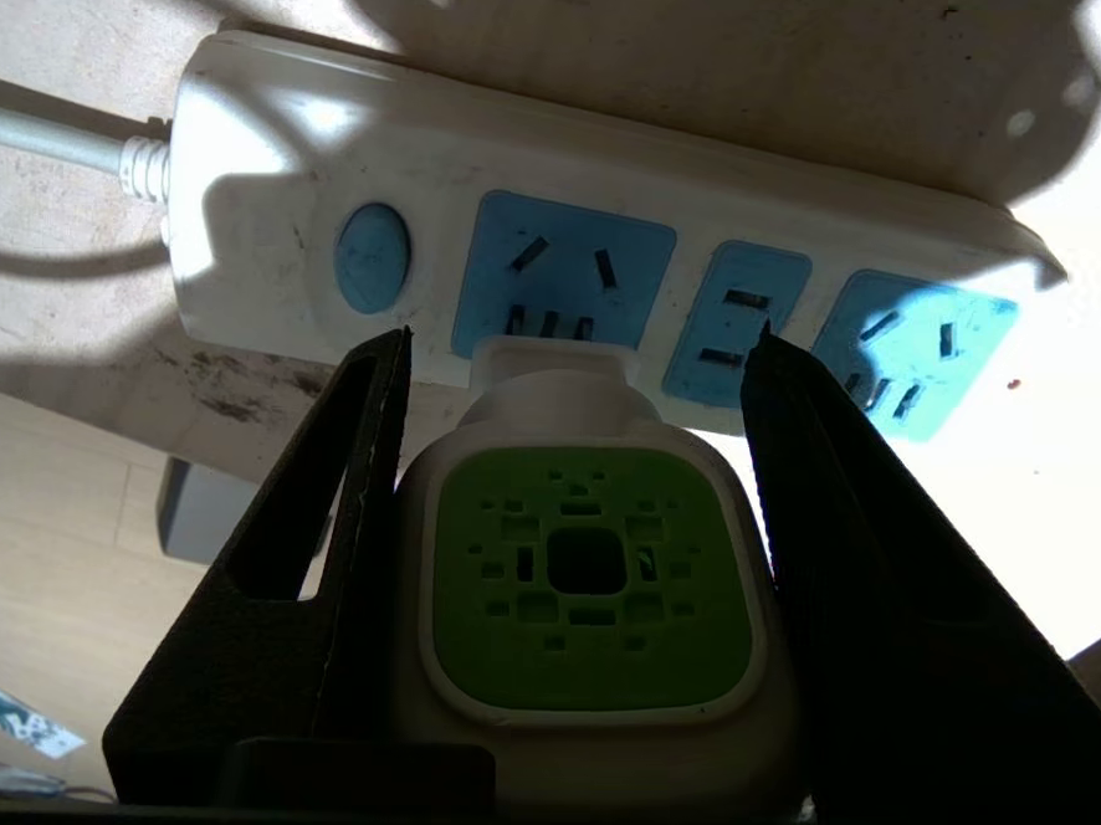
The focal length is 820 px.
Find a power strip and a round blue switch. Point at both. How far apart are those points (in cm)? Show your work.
Power strip: at (424, 168), depth ≈ 13.5 cm
Round blue switch: at (372, 256), depth ≈ 14.4 cm
Difference in the image plane ≈ 1.7 cm
Depth difference = 14.4 - 13.5 = 0.9 cm
Total distance = sqrt(difference in the image plane^2 + depth difference^2) = sqrt(1.7^2 + 0.9^2) = 1.9 cm
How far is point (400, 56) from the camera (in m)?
0.149
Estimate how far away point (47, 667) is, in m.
1.503
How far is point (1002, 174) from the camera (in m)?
0.161
